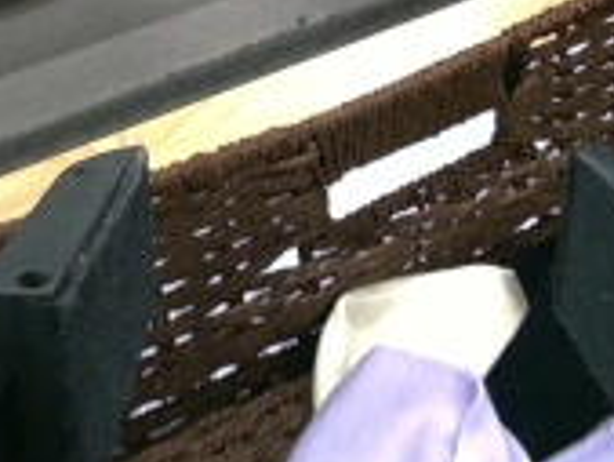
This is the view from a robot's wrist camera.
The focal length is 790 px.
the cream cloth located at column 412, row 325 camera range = 306 mm
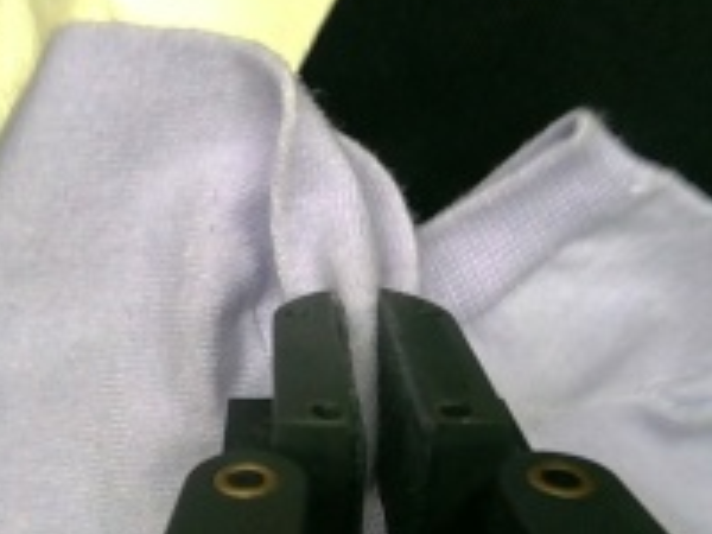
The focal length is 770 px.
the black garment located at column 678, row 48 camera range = 129 mm
